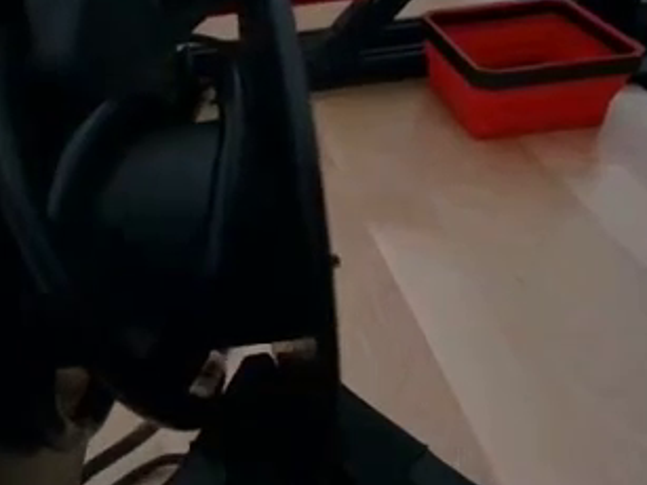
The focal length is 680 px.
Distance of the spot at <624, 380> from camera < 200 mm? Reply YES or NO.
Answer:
NO
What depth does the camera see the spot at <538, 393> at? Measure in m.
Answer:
Maybe 0.312 m.
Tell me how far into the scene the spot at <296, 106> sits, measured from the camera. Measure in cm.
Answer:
Approximately 8.1 cm.
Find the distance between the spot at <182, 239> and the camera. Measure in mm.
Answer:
That's 91 mm.
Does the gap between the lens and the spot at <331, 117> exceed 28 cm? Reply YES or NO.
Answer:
YES
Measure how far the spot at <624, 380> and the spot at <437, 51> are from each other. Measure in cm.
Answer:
The distance is about 27.8 cm.
